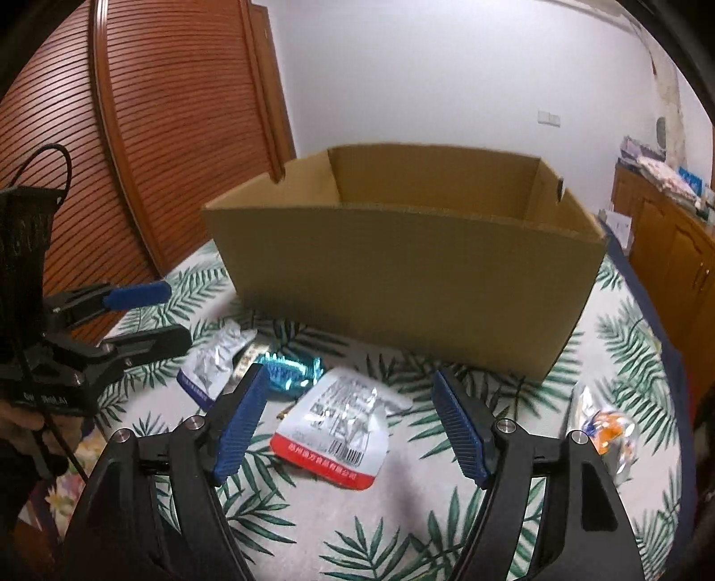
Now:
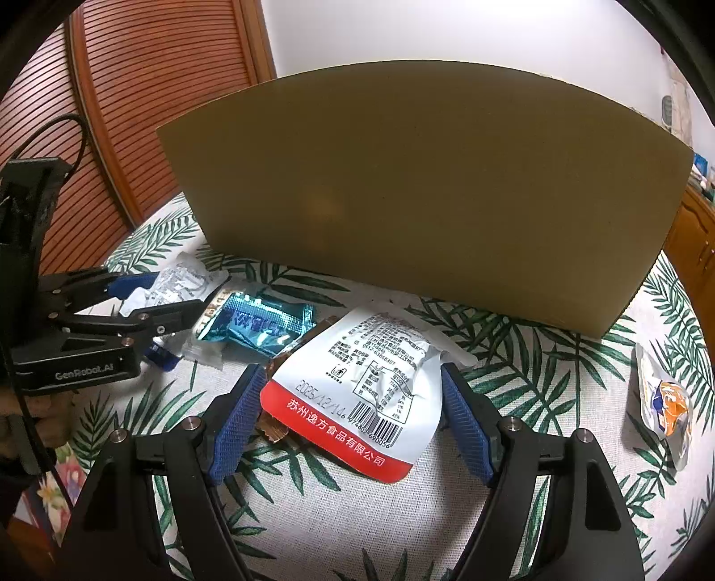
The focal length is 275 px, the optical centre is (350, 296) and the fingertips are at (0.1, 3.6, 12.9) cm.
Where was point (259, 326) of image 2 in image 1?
[285, 375]
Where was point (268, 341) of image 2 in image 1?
[293, 385]
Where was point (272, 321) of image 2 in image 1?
[293, 371]
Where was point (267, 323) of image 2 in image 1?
[291, 373]
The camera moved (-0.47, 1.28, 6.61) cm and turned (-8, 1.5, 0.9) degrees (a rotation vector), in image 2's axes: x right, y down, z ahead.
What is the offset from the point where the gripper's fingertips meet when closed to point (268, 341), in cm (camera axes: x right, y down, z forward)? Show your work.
Match in image 1: (293, 385)
Lens distortion: small
With the camera's turn undone = (293, 385) rotated by (8, -1.5, -0.9) degrees = (289, 345)
Disparity in x = 289 - 268 = 21 px
Pixels from centre = 289 - 350 = -61 px
Depth = (focal length × move right - pixels from centre × move ahead) / disparity = (275 × (-0.47) - (-61) × 6.61) / 21 = (-129.25 - (-403.21)) / 21 = 273.96 / 21 = 13.0 cm
Right of the camera = (x - centre x) × depth / focal length = (268 - 350) × 13.0 / 275 = -3.9 cm
Down from the camera = (y - centre y) × depth / focal length = (341 - 296) × 13.0 / 275 = 2.1 cm
Offset = (right, down, depth) - fingertips = (-3.9, 2.1, 13.0) - (0.1, 3.6, 12.9) = (-4.0, -1.5, 0.1) cm
Would closing now pinch that exact spot? maybe
